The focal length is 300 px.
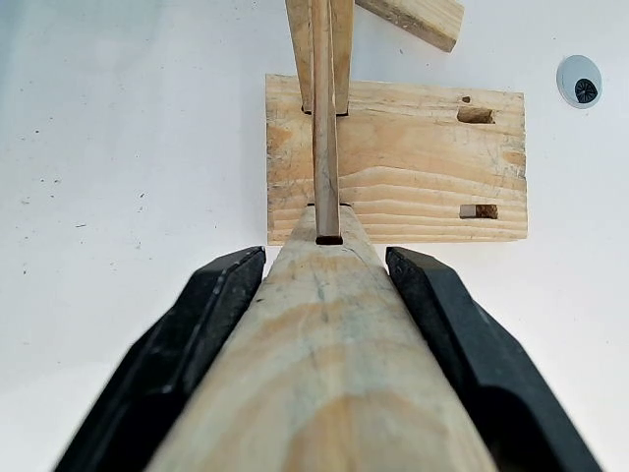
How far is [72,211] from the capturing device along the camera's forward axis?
0.783 feet

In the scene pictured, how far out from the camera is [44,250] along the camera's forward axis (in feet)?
0.774

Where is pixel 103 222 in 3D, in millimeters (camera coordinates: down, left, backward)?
(-18, 176, -242)

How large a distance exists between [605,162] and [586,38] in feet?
0.439

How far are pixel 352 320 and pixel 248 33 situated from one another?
0.284 metres

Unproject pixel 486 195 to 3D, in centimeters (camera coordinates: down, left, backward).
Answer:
(-3.0, -10.1, -18.4)

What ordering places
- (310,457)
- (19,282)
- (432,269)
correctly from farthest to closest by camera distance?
1. (19,282)
2. (432,269)
3. (310,457)

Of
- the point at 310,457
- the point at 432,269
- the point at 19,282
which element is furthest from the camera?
the point at 19,282

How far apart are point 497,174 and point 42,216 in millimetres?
335

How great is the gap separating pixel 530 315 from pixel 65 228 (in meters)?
0.420

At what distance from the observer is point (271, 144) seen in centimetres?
18.2

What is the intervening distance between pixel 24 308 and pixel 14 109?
0.521ft

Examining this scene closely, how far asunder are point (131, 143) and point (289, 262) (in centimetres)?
23.1

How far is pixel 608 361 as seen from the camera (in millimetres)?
304

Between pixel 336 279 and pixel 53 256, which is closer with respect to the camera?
pixel 336 279

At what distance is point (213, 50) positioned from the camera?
0.833 ft

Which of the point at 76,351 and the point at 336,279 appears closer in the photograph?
the point at 336,279

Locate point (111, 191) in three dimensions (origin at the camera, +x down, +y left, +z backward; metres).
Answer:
(-0.043, 0.170, -0.243)

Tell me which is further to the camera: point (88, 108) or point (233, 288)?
point (88, 108)

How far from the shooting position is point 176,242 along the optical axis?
0.815ft

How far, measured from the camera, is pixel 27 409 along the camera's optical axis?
233 millimetres

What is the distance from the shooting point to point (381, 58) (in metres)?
0.272

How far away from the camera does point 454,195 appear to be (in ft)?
0.587
